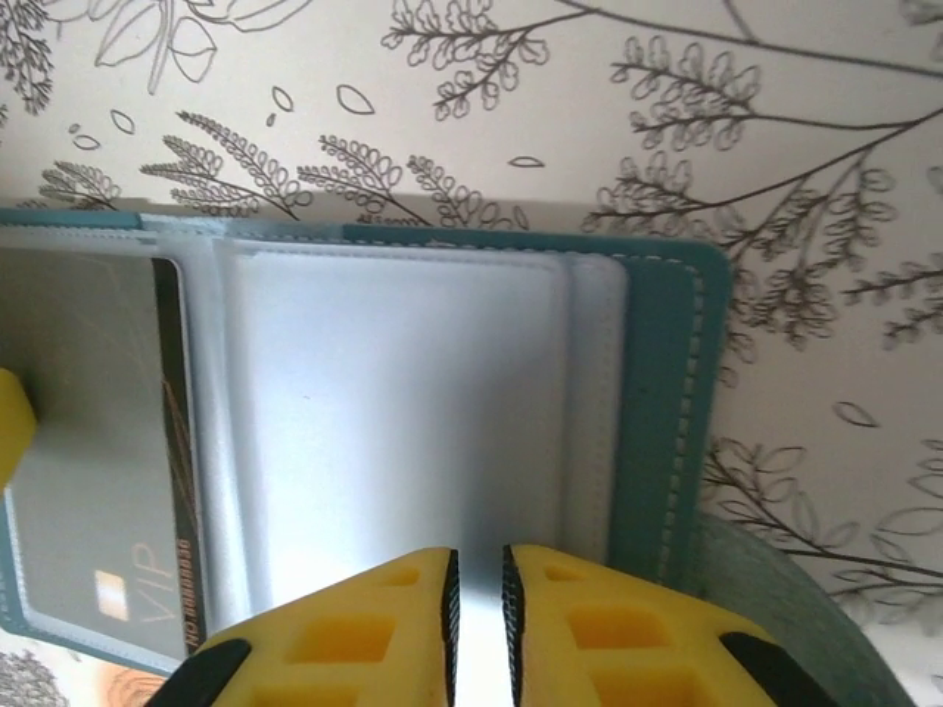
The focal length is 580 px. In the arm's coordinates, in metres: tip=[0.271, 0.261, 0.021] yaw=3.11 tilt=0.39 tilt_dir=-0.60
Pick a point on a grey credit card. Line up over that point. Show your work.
Grey credit card: pixel (93, 444)
Spot straight below the gripper: (494, 552)
Gap right in the picture: about -0.084 m
Gap up in the picture: about 0.012 m
Picture right, in the arm's axes = (cos(yaw), sin(yaw)) = (cos(3.11), sin(3.11)) = (-1.000, 0.032)
Picture up, in the arm's axes = (-sin(yaw), cos(yaw)) = (-0.032, -1.000)
Move = gap right * picture right + gap up * picture up = -0.084 * (-1.000, 0.032) + 0.012 * (-0.032, -1.000) = (0.084, -0.015) m
Target = tip + move = (0.271, 0.261) + (0.084, -0.015) = (0.355, 0.246) m
Distance to move = sqrt(0.084^2 + (-0.015)^2) = 0.085 m
Lined up already (within 0.02 m)? 0.085 >= 0.02, so no
